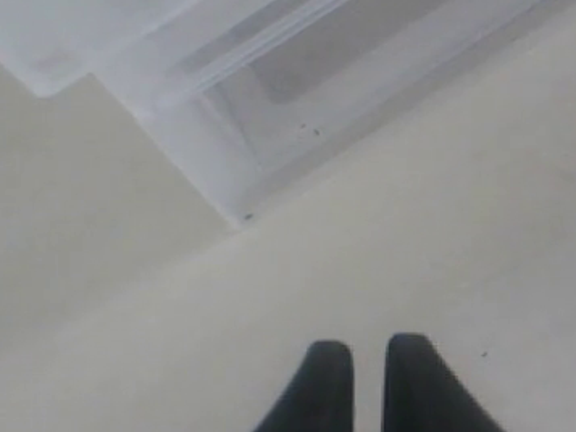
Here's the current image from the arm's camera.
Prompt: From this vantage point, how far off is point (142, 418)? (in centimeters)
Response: approx. 31.9 cm

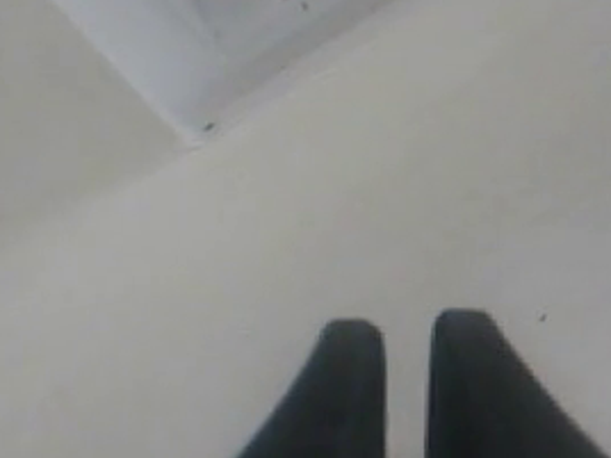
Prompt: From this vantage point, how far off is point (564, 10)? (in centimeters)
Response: approx. 32.2 cm

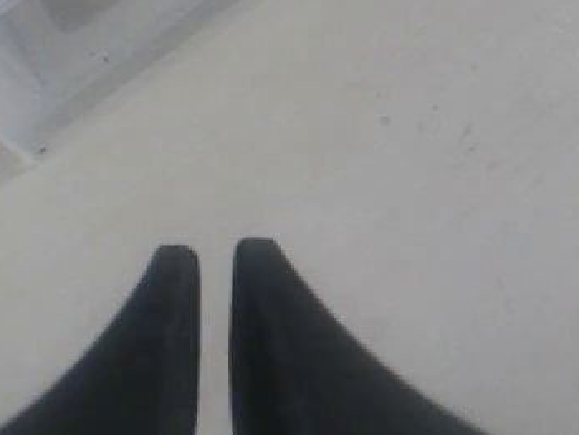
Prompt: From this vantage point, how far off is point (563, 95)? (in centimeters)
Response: approx. 28.0 cm

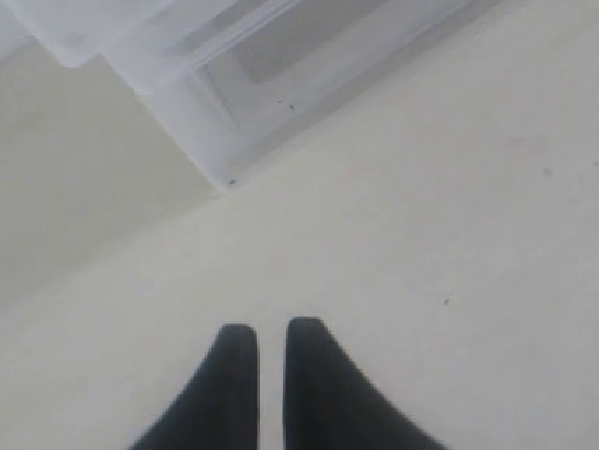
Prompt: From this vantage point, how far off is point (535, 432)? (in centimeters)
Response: approx. 23.2 cm

